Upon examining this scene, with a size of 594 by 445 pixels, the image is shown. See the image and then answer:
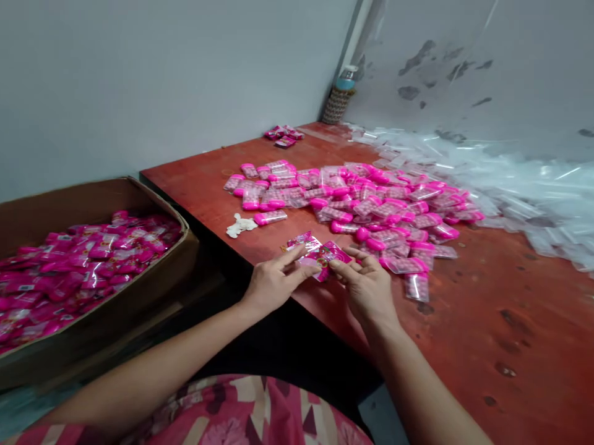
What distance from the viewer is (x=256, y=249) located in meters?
0.374

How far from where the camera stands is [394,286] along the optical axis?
0.371 meters

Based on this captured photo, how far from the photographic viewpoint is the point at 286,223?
0.434 meters

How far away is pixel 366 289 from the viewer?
0.256m

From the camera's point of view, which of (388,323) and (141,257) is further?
(141,257)

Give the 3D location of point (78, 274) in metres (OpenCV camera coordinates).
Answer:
(-0.481, 0.151, 0.377)

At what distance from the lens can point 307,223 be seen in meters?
0.442

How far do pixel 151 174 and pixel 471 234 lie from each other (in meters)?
0.843

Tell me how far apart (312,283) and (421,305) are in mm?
191

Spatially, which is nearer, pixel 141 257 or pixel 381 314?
pixel 381 314

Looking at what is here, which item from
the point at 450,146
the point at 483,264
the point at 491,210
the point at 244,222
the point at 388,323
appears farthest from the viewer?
the point at 450,146

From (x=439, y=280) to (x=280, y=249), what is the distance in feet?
1.026

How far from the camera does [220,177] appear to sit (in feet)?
1.700

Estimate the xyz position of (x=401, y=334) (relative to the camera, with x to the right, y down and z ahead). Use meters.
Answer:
(0.117, 0.168, 0.233)

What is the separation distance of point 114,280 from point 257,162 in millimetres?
550

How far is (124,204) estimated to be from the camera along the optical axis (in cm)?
50.8

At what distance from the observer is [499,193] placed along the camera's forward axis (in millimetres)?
590

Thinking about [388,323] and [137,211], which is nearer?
[388,323]

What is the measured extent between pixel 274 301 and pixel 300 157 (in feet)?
1.927

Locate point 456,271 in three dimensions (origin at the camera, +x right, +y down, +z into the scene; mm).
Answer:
(318, 132, 423)

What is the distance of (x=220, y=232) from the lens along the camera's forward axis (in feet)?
1.271

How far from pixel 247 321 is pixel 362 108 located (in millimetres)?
1064

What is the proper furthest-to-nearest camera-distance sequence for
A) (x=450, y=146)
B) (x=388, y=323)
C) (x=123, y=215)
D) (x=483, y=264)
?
(x=450, y=146) → (x=123, y=215) → (x=483, y=264) → (x=388, y=323)
